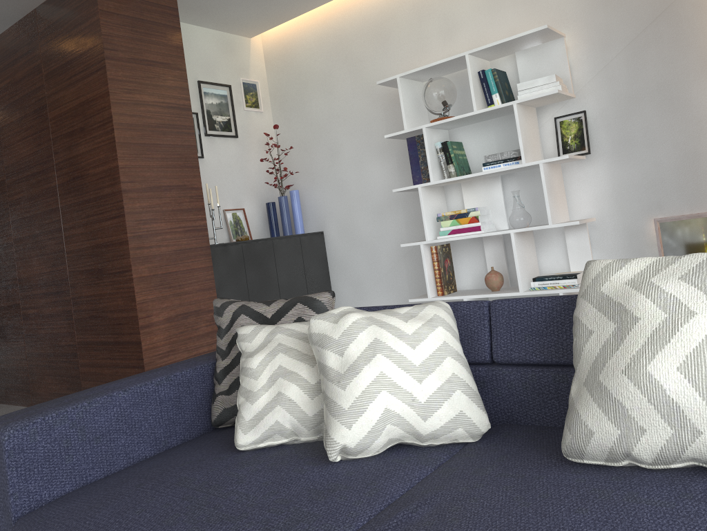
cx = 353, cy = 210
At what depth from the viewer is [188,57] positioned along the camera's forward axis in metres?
4.43

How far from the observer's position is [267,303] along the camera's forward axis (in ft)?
6.43

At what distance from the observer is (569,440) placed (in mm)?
1194

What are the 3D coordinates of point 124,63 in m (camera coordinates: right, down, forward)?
(-1.31, -0.84, 3.50)

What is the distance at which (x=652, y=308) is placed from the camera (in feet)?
3.92

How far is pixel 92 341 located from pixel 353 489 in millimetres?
2849

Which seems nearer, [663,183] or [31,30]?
[663,183]

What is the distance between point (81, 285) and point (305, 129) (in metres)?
2.02

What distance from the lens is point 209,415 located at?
1906 mm

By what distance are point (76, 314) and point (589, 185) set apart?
3.17 meters

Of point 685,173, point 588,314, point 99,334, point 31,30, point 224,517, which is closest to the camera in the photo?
point 224,517

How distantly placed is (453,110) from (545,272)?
1.19 meters

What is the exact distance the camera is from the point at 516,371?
1541 mm

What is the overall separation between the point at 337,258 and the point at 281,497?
11.2ft

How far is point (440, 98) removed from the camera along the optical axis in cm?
374

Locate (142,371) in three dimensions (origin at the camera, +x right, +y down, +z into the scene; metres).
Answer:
(-1.15, 0.88, 3.34)

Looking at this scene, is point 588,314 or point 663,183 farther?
point 663,183

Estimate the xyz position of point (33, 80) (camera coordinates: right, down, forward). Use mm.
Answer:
(-2055, -836, 3915)

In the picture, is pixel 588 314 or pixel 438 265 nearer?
pixel 588 314

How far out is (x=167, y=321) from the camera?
11.4ft

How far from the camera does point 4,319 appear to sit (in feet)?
14.3

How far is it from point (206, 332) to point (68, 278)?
94 cm

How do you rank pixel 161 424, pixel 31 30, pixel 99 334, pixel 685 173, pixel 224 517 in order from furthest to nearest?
pixel 31 30, pixel 99 334, pixel 685 173, pixel 161 424, pixel 224 517
